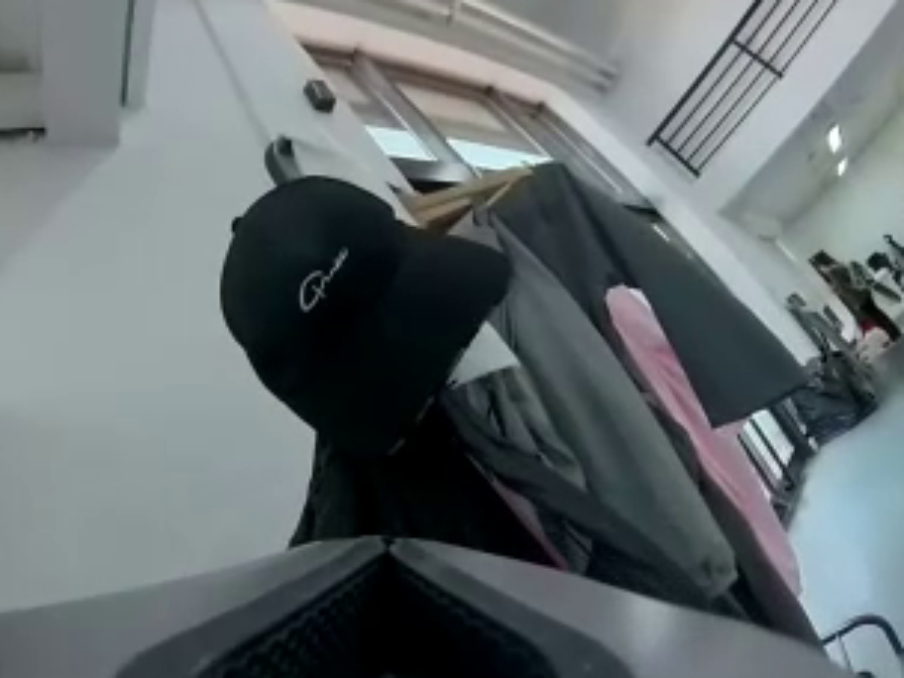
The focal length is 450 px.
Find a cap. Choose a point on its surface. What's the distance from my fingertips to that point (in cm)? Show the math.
Where the fingertips would meet: pixel (363, 536), depth ≈ 10.7 cm
Cap: pixel (352, 313), depth ≈ 29.1 cm
Ahead = object depth − fingertip depth = 29.1 − 10.7 = 18.4 cm
Right of the fingertips ≈ -1.8 cm
Down from the fingertips ≈ -6.0 cm
Straight-line distance = √(ahead² + right² + down²) = √(18.4² + (-1.8)² + (-6.0)²) = 19.4 cm
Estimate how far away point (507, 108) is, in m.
4.557
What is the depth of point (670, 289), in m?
0.544
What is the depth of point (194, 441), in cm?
82.0
